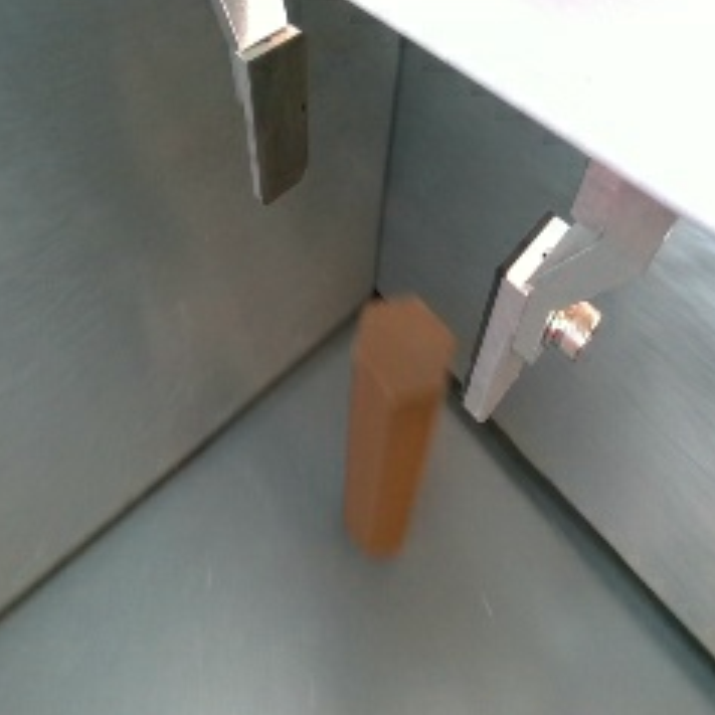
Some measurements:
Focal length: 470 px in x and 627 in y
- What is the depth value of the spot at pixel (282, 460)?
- Somewhere near 23.9cm.
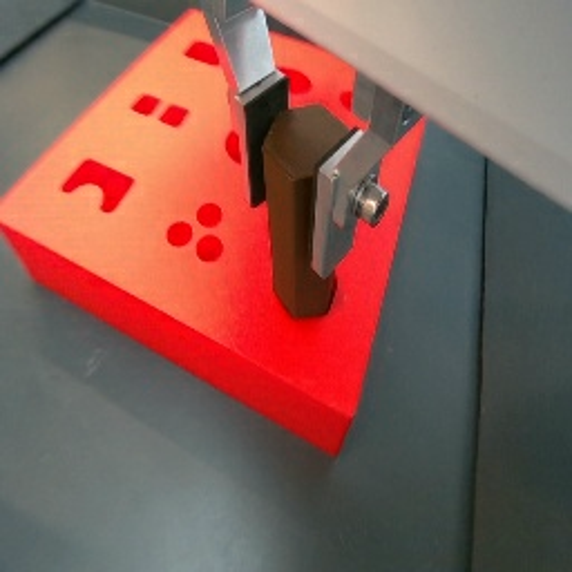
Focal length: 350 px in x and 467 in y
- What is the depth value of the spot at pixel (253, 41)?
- Somewhere near 13.0cm.
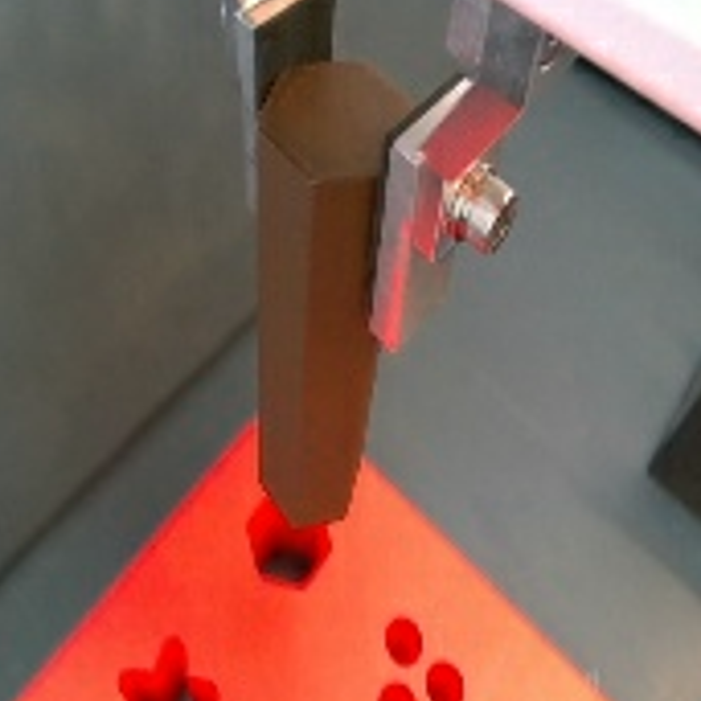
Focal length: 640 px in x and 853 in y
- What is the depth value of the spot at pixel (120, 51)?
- Somewhere near 32.4cm.
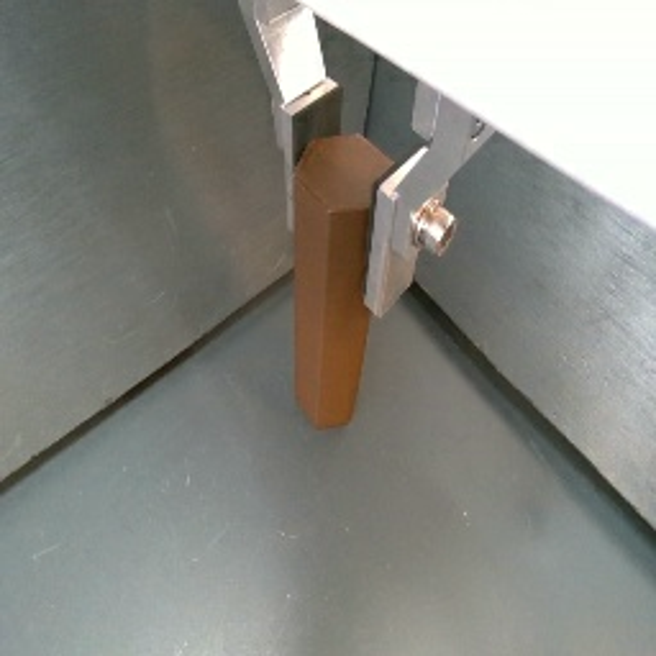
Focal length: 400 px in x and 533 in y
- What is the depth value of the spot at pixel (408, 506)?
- Somewhere near 18.1cm.
